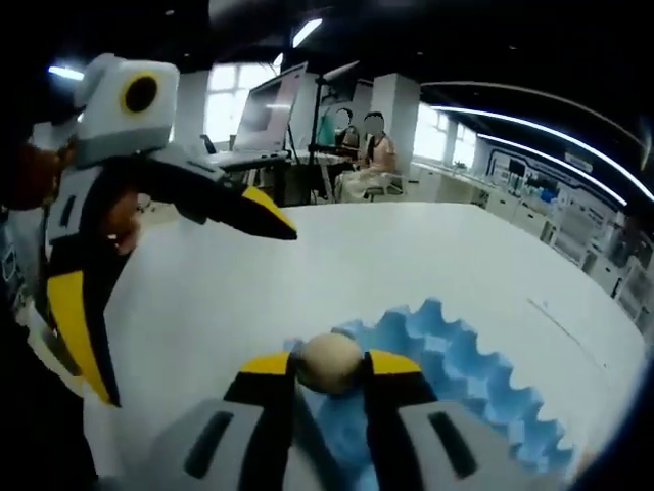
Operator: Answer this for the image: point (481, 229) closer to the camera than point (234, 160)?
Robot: no
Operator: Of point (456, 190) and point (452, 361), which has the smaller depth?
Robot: point (452, 361)
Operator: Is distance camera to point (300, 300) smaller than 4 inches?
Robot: no
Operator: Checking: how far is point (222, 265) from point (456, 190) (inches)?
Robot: approximately 131.9 inches
